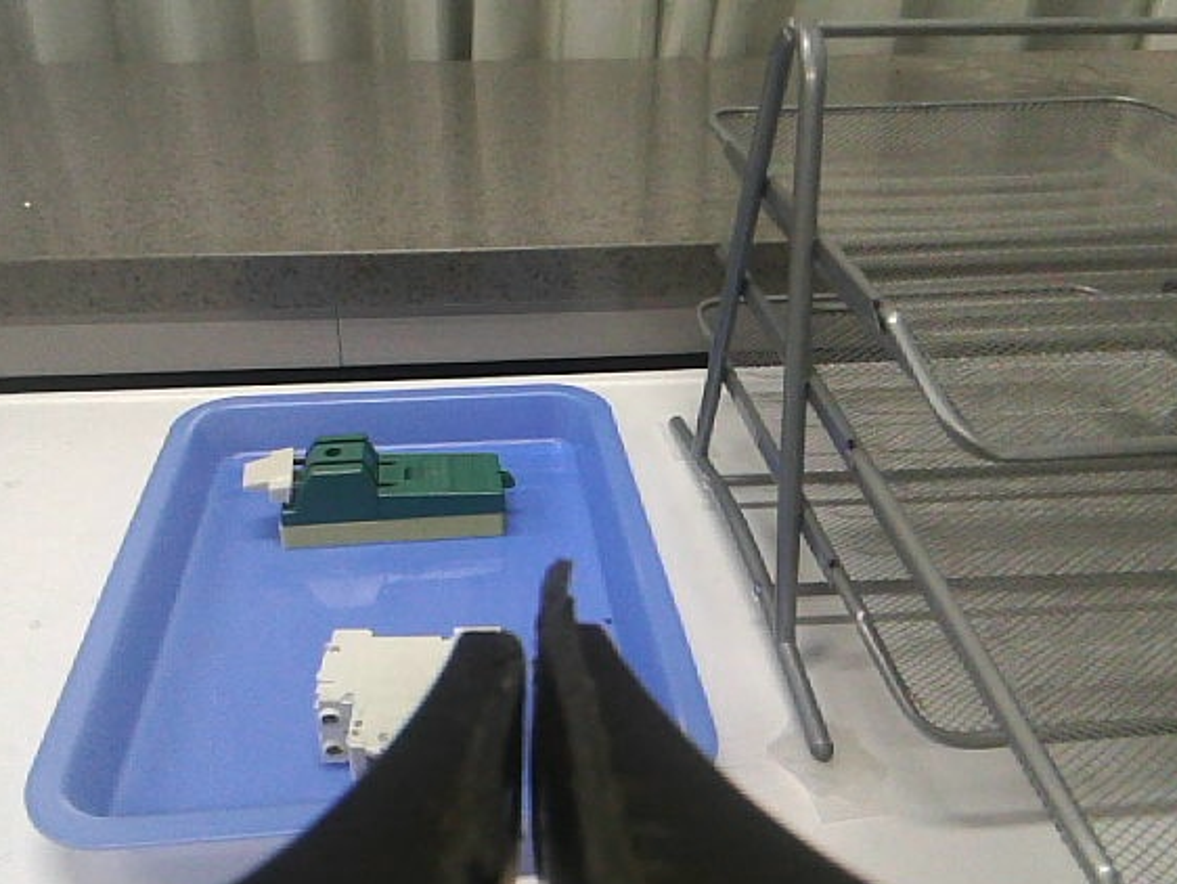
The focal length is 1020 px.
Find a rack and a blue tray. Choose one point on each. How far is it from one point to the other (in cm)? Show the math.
Rack: at (981, 334), depth ≈ 42.8 cm
Blue tray: at (181, 732), depth ≈ 43.9 cm
Gap in the image plane ≈ 37.5 cm
Depth gap = 43.9 - 42.8 = 1.1 cm
Total distance = √(gap in the image plane² + depth gap²) = √(37.5² + 1.1²) = 37.5 cm
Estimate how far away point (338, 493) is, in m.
0.535
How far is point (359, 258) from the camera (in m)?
0.669
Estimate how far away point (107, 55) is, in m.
1.177
